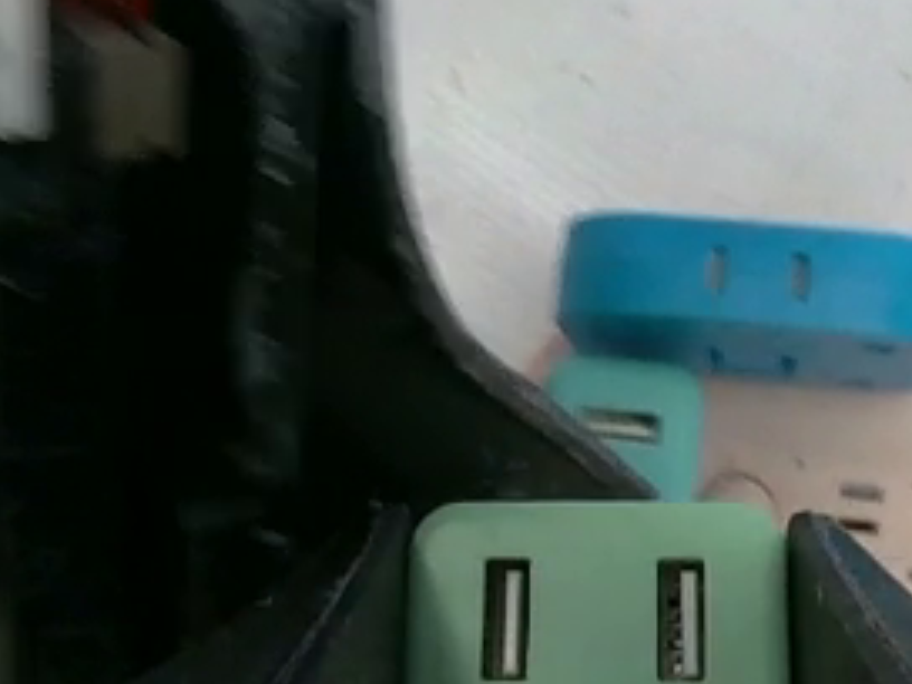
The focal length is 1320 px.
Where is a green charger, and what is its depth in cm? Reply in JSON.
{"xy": [564, 621], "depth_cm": 12.9}
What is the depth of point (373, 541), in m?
0.130
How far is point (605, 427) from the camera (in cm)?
20.9
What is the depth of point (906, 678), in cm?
9.5
